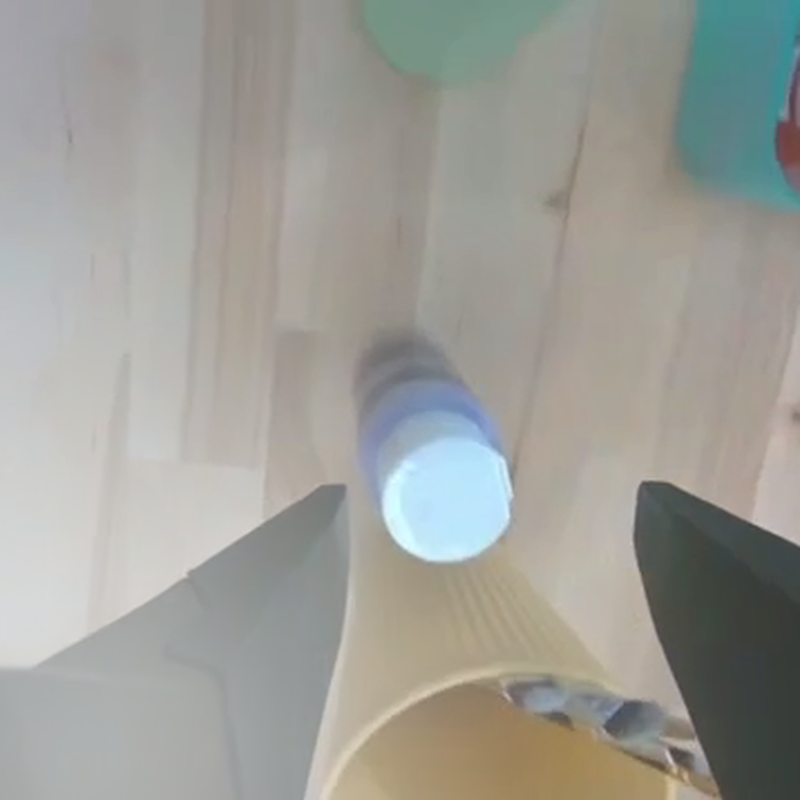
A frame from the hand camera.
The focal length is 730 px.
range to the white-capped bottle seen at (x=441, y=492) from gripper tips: 37 mm.
